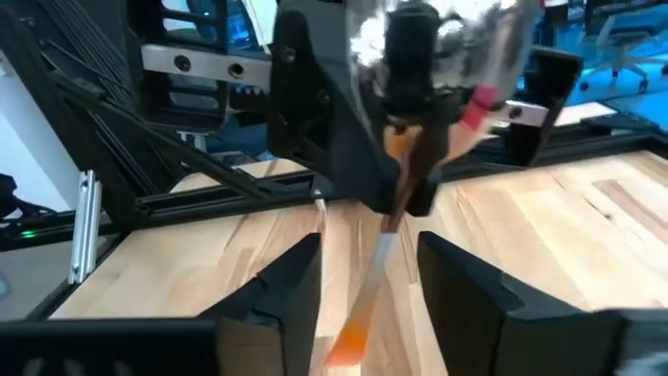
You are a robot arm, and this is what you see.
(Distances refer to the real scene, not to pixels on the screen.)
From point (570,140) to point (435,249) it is 48 cm.
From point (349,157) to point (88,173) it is 52 cm.
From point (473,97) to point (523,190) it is 36 cm.
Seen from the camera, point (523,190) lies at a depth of 40 cm.
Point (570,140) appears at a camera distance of 46 cm.
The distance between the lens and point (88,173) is 47 cm.
